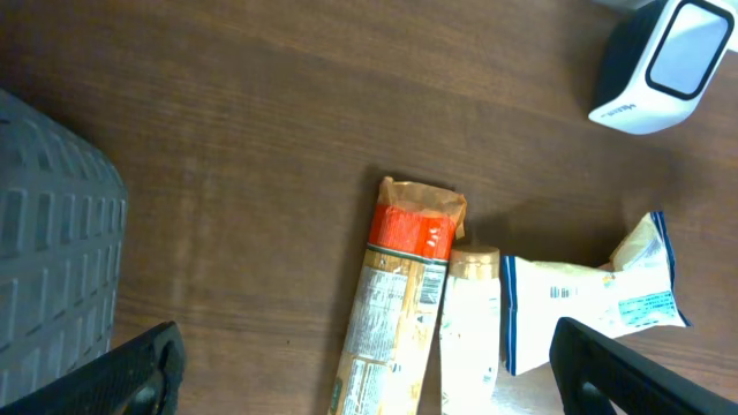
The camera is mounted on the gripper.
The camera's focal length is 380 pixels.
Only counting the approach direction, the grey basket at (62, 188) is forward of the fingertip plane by 10.1 cm.
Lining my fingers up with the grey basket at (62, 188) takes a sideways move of 15.5 cm to the left.
